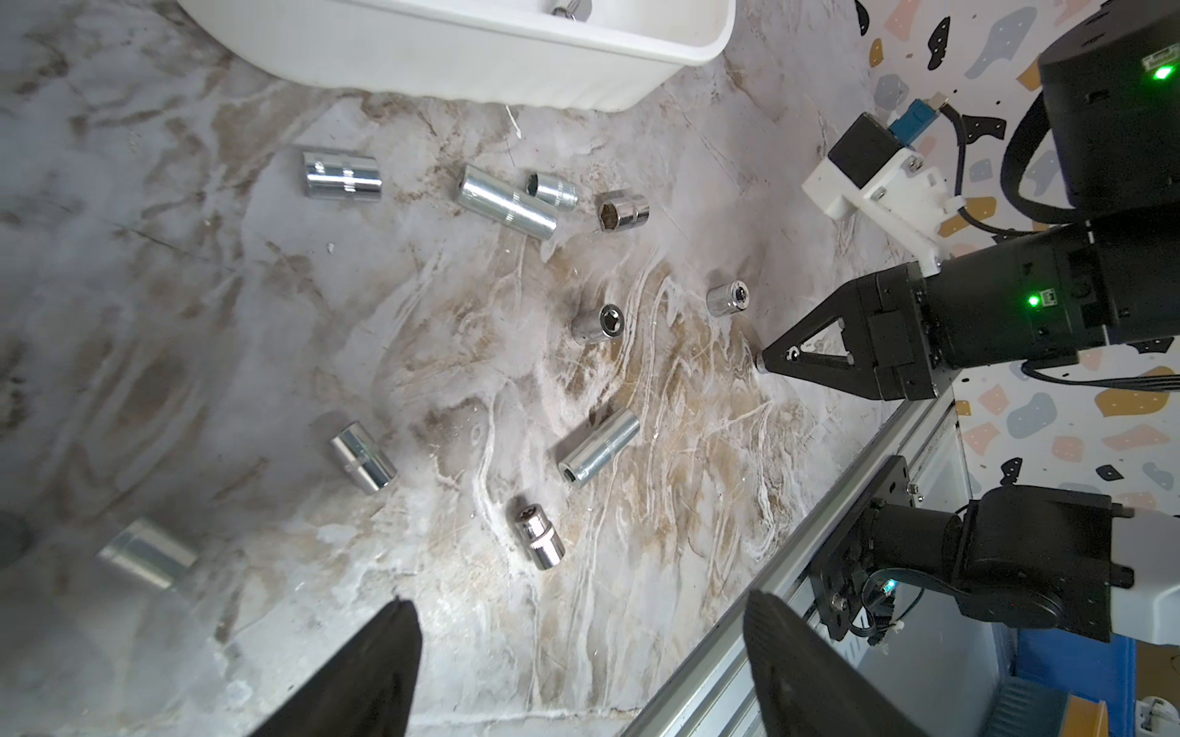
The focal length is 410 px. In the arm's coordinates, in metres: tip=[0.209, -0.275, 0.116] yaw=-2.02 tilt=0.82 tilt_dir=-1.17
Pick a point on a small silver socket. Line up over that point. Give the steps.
Small silver socket: at (534, 526)
Where the gripper would land: (443, 531)
Gap right in the picture ≈ 0.038 m
Gap up in the picture ≈ -0.001 m
Picture right, in the arm's axes = (cos(yaw), sin(yaw)) = (cos(-2.02), sin(-2.02)) = (-0.434, -0.901)
Picture up, in the arm's axes = (-sin(yaw), cos(yaw)) = (0.901, -0.434)
Move = gap right × picture right + gap up × picture up = 0.038 × (-0.434, -0.901) + (-0.001) × (0.901, -0.434) = (-0.017, -0.034) m
Target = tip + move = (0.209, -0.275) + (-0.017, -0.034) = (0.192, -0.309) m
Distance to move = √((-0.017)² + (-0.034)²) = 0.038 m
Lined up before moving (within 0.02 m)? 0.038 ≥ 0.02, so no
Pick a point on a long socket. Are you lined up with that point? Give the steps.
Long socket: at (616, 431)
Where the gripper would land: (443, 531)
Gap right in the picture ≈ 0.084 m
Gap up in the picture ≈ 0.040 m
Picture right, in the arm's axes = (cos(yaw), sin(yaw)) = (cos(-2.02), sin(-2.02)) = (-0.434, -0.901)
Picture up, in the arm's axes = (-sin(yaw), cos(yaw)) = (0.901, -0.434)
Move = gap right × picture right + gap up × picture up = 0.084 × (-0.434, -0.901) + 0.040 × (0.901, -0.434) = (0.000, -0.093) m
Target = tip + move = (0.209, -0.275) + (0.000, -0.093) = (0.209, -0.368) m
Distance to move = √(0.000² + (-0.093)²) = 0.093 m
Lined up (within 0.02 m)? 0.093 ≥ 0.02, so no
